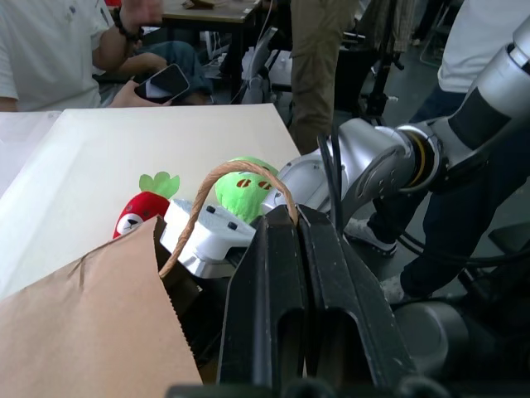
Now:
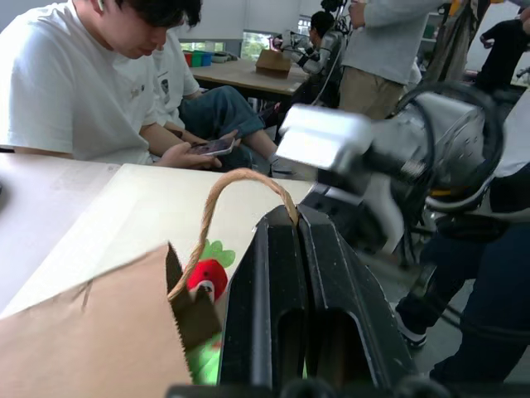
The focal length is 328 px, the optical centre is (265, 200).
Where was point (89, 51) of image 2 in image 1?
out of view
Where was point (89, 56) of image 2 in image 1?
out of view
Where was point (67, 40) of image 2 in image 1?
out of view
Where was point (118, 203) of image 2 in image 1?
[64, 148]
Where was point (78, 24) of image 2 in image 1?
out of view
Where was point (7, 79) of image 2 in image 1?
out of view
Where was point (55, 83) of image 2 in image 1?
out of view
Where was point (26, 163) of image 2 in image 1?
out of view
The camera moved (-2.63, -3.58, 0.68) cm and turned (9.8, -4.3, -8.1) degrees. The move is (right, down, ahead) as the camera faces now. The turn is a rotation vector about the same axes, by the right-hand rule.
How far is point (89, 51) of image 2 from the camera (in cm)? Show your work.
Same point in image 1: out of view, so can't triangulate
Depth by eye: about 68.3 cm
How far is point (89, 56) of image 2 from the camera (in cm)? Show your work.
Same point in image 1: out of view, so can't triangulate
Depth by eye: about 68.5 cm
